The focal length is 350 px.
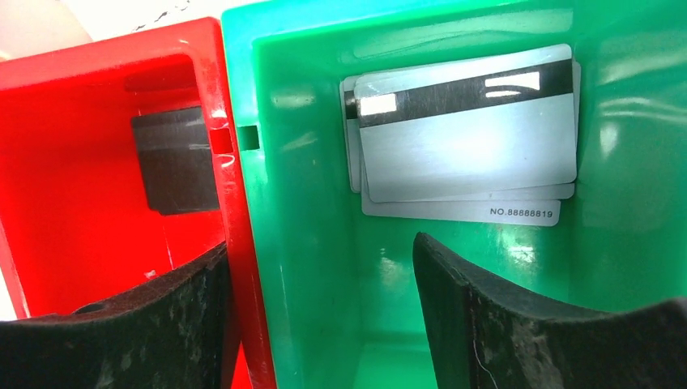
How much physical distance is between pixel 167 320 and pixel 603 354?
0.262ft

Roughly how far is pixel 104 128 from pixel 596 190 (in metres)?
0.23

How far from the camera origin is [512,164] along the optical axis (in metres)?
0.15

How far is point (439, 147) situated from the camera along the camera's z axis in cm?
15.6

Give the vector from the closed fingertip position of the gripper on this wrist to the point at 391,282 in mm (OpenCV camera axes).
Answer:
(29, 26, 32)

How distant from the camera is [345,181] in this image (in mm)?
169

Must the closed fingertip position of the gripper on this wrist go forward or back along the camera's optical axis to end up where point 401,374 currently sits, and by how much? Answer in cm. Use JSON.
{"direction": "forward", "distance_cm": 2.7}

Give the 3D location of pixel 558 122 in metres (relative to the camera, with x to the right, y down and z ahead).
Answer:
(0.086, -0.030, 0.141)

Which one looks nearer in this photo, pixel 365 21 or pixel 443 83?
pixel 365 21

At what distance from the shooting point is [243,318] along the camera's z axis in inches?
4.57

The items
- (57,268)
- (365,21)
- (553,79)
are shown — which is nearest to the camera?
(365,21)

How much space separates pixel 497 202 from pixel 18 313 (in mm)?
212

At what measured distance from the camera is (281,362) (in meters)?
0.12

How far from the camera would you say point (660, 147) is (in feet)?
0.34

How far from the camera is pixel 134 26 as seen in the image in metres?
0.19

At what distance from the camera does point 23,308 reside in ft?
0.49

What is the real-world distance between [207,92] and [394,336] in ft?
0.49

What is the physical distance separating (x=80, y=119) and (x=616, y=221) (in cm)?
23.1

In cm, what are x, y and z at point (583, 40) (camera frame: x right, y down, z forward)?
(8.9, -5.9, 13.0)

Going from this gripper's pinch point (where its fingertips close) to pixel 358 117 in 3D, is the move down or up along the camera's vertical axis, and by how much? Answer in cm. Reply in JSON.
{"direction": "up", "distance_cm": 5.5}

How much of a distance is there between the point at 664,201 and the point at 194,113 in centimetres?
19.0

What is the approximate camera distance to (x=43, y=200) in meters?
0.16

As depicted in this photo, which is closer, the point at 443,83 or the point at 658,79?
the point at 658,79

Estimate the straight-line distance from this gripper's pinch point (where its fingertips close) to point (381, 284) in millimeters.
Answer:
50

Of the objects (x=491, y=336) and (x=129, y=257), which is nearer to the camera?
(x=491, y=336)

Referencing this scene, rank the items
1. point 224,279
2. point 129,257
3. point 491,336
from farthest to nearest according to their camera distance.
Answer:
point 129,257 → point 224,279 → point 491,336

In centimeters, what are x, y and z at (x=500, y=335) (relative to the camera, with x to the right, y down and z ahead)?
(2.9, 2.6, 6.6)
